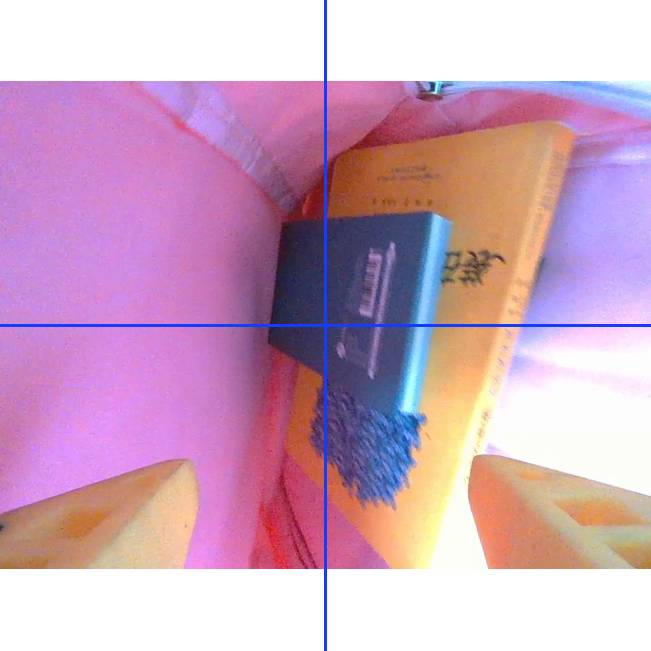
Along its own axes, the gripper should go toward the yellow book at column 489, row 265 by 64 mm right and 26 mm up.
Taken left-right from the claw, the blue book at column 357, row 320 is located 14 mm right.
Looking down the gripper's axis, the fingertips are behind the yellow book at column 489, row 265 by 85 mm.
